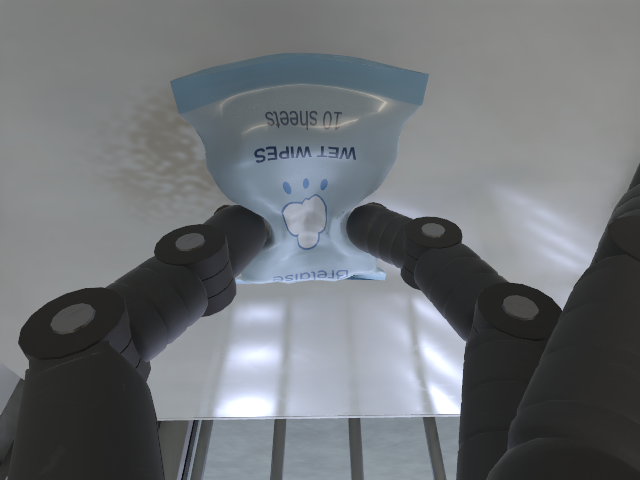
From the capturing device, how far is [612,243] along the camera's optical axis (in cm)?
6.9

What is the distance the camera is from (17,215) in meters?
0.22

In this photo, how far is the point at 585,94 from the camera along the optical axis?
0.17m

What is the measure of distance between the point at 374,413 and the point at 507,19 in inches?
14.69

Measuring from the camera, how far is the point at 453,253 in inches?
4.14

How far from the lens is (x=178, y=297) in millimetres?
101

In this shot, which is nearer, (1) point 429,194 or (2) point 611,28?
(2) point 611,28

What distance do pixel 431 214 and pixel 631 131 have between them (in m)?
0.09

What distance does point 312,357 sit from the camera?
1.082 feet

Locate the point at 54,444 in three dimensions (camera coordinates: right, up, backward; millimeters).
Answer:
(-42, -32, -64)

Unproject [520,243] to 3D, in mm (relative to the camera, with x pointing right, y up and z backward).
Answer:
(114, -2, -231)

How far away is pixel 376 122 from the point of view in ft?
0.35

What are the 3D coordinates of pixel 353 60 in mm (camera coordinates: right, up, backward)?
(8, 45, -102)

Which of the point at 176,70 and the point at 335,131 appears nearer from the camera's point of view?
the point at 335,131

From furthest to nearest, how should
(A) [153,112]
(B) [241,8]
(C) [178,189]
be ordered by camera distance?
(C) [178,189] → (A) [153,112] → (B) [241,8]

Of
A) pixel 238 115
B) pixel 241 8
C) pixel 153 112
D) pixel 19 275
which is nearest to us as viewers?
pixel 238 115

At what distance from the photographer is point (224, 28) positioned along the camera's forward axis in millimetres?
148

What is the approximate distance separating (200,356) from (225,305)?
23.4 centimetres

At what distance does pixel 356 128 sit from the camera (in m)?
0.11

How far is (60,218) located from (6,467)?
35.6 cm

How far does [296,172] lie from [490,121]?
0.10 metres

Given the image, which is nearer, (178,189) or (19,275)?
(178,189)

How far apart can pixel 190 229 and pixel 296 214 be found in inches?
1.29
